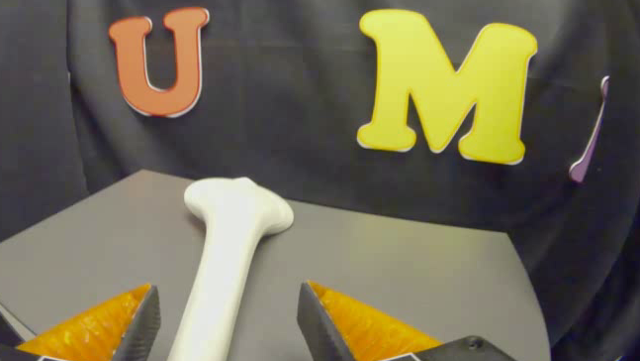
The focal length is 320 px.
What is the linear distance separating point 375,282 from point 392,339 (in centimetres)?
17.8

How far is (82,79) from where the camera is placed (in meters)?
0.66

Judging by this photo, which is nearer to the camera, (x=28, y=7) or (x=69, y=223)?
(x=69, y=223)

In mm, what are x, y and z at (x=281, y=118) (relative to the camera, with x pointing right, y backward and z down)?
(-81, -677, -153)

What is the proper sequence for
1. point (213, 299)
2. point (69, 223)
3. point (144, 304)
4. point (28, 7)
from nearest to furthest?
point (144, 304), point (213, 299), point (69, 223), point (28, 7)

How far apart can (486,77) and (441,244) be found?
1.435 ft

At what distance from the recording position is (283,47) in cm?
61.0

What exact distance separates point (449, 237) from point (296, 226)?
189mm

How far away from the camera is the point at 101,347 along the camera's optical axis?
0.07 metres

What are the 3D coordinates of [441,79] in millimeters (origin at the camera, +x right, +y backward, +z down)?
(261, -587, -221)

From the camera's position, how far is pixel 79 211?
0.981ft

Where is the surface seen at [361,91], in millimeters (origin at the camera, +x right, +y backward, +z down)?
(92, -627, -202)

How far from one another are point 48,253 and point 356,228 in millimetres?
332

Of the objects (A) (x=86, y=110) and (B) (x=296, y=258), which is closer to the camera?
(B) (x=296, y=258)

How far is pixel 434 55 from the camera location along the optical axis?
0.57 m

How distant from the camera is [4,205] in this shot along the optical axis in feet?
1.73

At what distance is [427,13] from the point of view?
1.749ft

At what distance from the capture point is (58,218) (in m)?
0.28

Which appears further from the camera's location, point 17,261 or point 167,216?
point 167,216

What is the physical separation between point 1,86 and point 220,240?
31.42 inches

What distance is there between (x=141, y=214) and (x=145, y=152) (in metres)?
0.52

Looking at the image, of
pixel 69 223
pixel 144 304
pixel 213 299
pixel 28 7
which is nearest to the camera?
pixel 144 304

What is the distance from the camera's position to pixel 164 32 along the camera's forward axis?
2.042 feet
